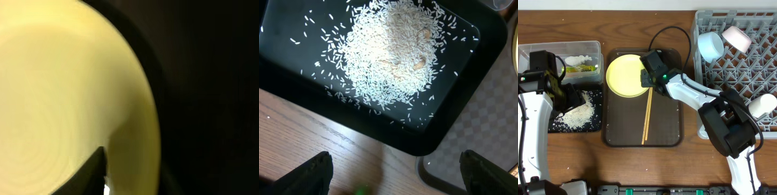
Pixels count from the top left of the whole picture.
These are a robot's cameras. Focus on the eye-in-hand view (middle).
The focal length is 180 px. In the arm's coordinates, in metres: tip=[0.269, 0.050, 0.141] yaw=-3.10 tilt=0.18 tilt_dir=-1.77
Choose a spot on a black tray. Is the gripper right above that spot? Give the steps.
Black tray: at (480, 59)
Spot straight below the gripper: (390, 91)
Offset right in the picture ≈ 0.112 m
Offset up in the picture ≈ 0.044 m
Picture right, in the arm's axes = (cos(yaw), sin(yaw)) = (cos(-3.10), sin(-3.10)) = (-0.999, -0.042)
Picture up, in the arm's axes = (-sin(yaw), cos(yaw)) = (0.042, -0.999)
Move = offset right × picture right + offset up × picture up = 0.112 × (-0.999, -0.042) + 0.044 × (0.042, -0.999) = (-0.110, -0.049) m
Target = tip + move = (0.269, 0.050) + (-0.110, -0.049) = (0.159, 0.001) m
Distance to move = √((-0.110)² + (-0.049)²) = 0.120 m
Lined up (within 0.02 m)? 0.120 ≥ 0.02, so no
